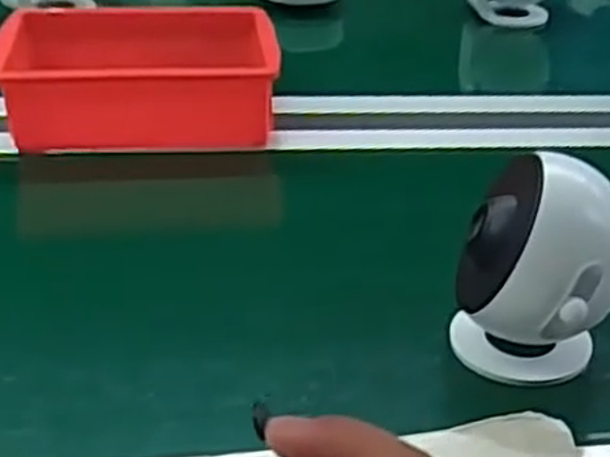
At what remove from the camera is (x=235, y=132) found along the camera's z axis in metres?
0.86

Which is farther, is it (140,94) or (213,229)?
(213,229)

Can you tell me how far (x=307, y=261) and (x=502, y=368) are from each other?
0.49m

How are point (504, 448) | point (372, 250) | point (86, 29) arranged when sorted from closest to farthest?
point (504, 448) < point (86, 29) < point (372, 250)

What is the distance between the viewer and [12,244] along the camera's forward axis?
3.198ft

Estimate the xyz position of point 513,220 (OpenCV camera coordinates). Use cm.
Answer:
(12.4, -0.5, 54.2)

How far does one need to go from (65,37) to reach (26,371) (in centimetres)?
36.2

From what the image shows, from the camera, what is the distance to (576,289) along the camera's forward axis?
1.688 ft

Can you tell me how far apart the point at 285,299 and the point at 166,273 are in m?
0.14

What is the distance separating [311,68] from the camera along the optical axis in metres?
1.24

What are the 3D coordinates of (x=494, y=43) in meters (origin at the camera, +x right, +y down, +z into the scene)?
(0.247, -0.237, 1.207)

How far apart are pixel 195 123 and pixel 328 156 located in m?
0.20

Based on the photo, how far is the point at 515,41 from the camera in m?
1.21

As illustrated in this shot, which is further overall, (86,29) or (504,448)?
(86,29)

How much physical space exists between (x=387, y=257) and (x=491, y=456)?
1.792 ft

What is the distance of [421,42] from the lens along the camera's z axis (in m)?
1.22

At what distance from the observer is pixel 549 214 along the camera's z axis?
0.51 m

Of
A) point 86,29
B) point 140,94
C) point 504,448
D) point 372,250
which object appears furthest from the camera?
point 372,250

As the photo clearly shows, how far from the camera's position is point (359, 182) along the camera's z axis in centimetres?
101.8

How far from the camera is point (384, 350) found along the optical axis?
1058mm

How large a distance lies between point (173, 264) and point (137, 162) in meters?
0.13

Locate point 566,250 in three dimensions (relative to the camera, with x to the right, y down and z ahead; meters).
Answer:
(0.147, 0.012, 0.511)

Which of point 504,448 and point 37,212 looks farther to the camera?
point 37,212
